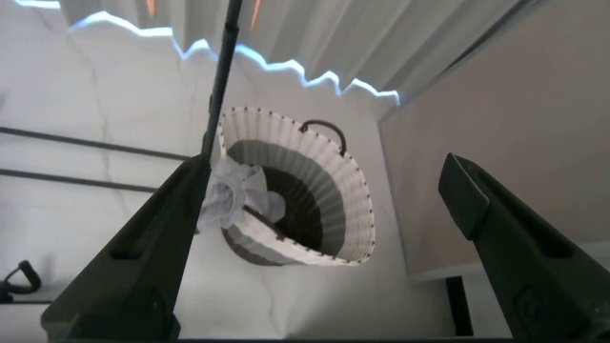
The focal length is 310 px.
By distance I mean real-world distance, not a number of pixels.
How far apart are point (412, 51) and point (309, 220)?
915mm

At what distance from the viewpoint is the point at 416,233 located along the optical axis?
4.323 ft

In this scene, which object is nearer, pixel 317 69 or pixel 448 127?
pixel 448 127

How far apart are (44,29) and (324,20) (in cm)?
109.6

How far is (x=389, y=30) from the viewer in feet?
4.153

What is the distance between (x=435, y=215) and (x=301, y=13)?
987 mm

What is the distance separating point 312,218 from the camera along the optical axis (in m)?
1.122

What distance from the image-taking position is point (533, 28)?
3.352 ft

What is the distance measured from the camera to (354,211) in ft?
3.021

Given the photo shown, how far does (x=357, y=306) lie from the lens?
1.201 meters

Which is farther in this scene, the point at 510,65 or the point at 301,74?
the point at 301,74

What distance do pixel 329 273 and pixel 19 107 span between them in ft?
4.137

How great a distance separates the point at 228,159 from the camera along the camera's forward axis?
76.3 centimetres

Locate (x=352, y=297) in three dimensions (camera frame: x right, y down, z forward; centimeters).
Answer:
(19.4, 49.2, 120.5)

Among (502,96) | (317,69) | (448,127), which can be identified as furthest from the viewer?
(317,69)

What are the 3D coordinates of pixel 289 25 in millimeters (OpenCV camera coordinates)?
(-56, -621, 1288)

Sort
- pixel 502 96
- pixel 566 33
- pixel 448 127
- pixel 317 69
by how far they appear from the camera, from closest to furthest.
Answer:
pixel 566 33
pixel 502 96
pixel 448 127
pixel 317 69

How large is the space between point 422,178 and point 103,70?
1385 millimetres

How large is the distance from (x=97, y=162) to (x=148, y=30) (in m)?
0.633

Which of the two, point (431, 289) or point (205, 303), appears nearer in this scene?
point (205, 303)

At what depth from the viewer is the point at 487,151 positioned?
110.2 centimetres

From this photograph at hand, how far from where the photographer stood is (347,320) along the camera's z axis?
1166mm

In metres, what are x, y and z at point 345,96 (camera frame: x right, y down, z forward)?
(0.224, -0.398, 1.611)
